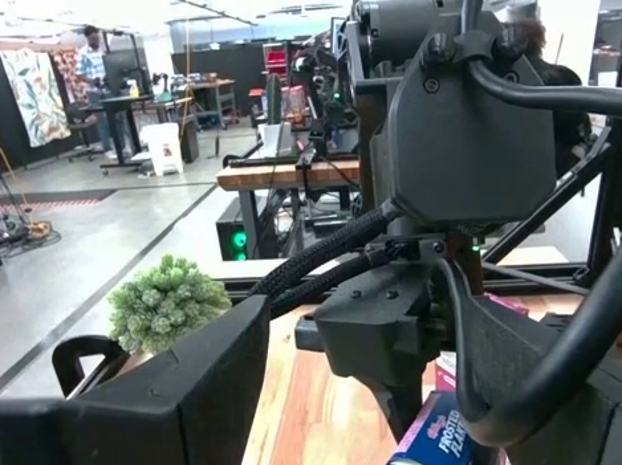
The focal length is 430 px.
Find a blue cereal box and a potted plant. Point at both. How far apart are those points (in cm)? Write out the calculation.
Blue cereal box: pixel (433, 452), depth ≈ 23.6 cm
Potted plant: pixel (174, 298), depth ≈ 54.9 cm
Gap in the image plane ≈ 26.3 cm
Depth gap = 54.9 − 23.6 = 31.3 cm
Distance = √(gap in the image plane² + depth gap²) = √(26.3² + 31.3²) = 40.9 cm
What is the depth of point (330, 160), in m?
1.629
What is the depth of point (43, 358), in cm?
217.1
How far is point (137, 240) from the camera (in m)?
3.570
